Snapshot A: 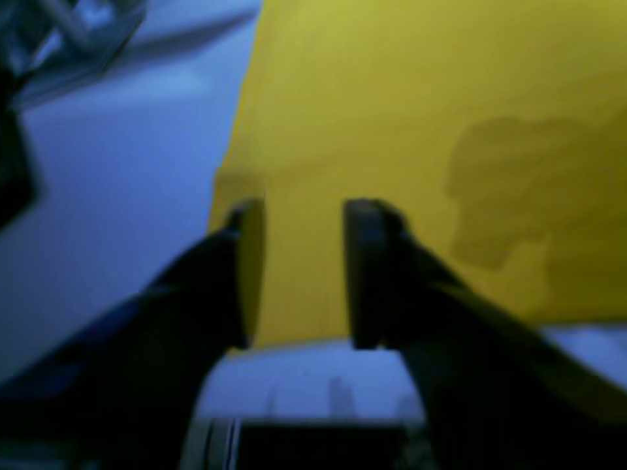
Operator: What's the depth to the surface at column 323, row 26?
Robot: 38.2 centimeters
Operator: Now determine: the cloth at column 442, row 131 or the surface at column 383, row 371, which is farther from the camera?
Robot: the cloth at column 442, row 131
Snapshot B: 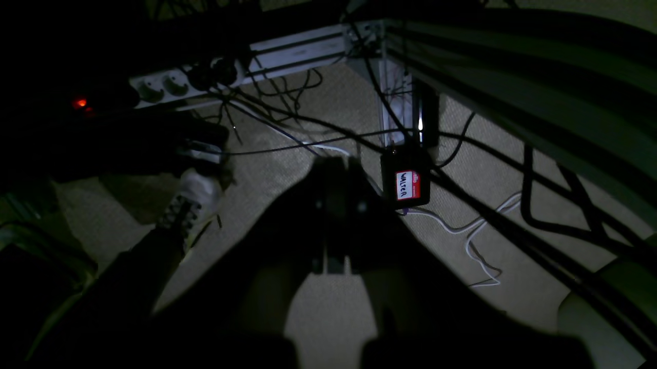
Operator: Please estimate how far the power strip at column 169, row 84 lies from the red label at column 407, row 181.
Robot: 48.5 centimeters
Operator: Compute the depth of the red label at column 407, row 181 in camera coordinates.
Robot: 61.5 centimeters
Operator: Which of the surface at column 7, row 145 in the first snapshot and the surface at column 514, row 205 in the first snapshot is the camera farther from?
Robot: the surface at column 7, row 145 in the first snapshot
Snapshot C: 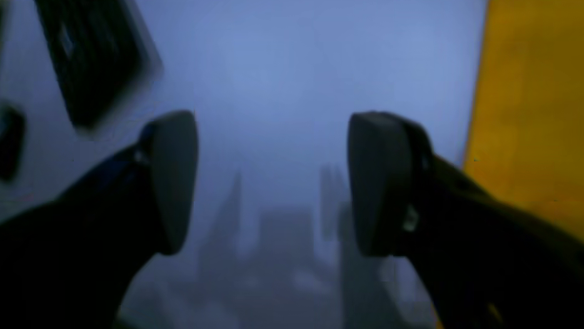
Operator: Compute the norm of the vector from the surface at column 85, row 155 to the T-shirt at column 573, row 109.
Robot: 43.5 centimeters
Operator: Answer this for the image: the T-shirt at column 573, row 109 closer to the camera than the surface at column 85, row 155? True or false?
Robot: true
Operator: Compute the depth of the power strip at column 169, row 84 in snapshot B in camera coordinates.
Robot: 45.2 centimeters
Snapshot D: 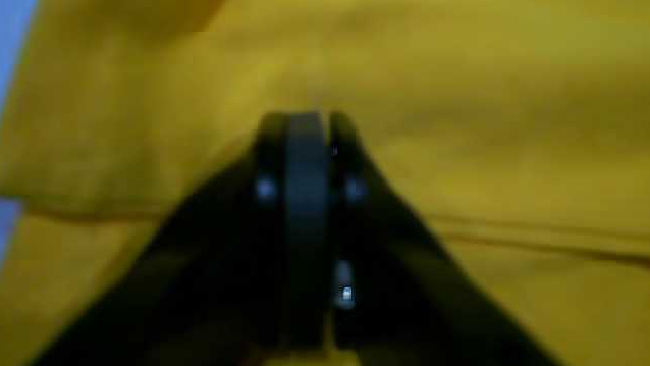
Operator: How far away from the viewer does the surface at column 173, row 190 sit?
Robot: 12.4 centimeters
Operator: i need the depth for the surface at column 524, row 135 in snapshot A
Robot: 21.4 centimeters
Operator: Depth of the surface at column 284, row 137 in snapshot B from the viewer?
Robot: 61.8 centimeters
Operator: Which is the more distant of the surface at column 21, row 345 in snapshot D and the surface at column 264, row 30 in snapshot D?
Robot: the surface at column 264, row 30 in snapshot D
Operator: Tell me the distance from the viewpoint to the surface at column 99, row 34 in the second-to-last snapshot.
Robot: 32.1 centimeters
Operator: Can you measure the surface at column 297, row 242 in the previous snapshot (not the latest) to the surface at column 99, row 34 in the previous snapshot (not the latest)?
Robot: 27.8 centimeters
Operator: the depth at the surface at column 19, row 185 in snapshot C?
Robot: 47.6 centimeters
